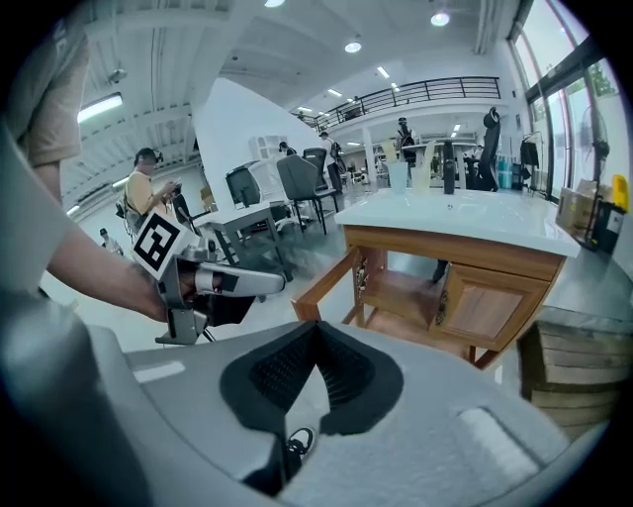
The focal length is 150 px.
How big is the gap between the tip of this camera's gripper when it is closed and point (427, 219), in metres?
0.303

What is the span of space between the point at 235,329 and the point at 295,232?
1.233 metres

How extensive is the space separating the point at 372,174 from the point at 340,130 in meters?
2.375

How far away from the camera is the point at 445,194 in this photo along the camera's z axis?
43.4cm

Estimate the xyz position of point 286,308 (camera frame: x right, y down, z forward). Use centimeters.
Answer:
(-26.0, 47.4, 116.3)

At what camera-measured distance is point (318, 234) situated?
162.8cm

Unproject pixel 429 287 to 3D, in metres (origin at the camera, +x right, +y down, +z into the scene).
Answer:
(0.455, 0.153, 0.522)

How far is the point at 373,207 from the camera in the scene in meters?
0.416

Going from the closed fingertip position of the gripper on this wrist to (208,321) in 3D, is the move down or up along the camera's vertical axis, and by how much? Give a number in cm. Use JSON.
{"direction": "down", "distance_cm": 3.8}

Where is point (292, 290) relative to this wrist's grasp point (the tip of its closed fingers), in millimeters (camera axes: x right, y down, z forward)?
(-230, 317, 1229)

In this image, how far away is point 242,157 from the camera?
108.91 inches

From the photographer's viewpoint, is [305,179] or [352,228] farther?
[305,179]

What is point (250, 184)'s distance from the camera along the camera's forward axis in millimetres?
1941

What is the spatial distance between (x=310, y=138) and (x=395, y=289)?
526.6 centimetres

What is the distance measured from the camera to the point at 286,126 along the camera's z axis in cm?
342.1

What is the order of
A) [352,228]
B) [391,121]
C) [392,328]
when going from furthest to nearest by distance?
[391,121] → [392,328] → [352,228]

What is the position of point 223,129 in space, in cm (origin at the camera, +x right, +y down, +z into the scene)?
(-191.8, -243.9, 223.3)

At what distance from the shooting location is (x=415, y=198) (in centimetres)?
44.5

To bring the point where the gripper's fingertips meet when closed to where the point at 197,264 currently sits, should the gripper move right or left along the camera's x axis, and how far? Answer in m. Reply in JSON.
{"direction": "left", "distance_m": 0.130}

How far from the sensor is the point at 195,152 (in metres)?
3.167

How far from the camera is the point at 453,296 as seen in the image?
11.61 inches

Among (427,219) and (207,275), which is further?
(427,219)

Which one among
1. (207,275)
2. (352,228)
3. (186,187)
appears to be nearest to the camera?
(207,275)

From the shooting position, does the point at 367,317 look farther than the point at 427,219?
Yes

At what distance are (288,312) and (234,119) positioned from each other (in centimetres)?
389.3

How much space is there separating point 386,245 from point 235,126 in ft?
12.783

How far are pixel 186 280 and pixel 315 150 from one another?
2.070 m
